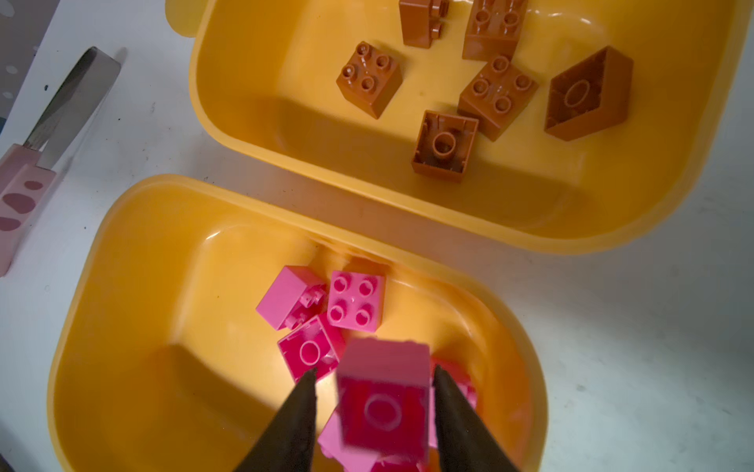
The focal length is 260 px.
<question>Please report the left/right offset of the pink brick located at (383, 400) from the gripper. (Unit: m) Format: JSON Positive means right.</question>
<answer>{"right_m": 0.002}</answer>
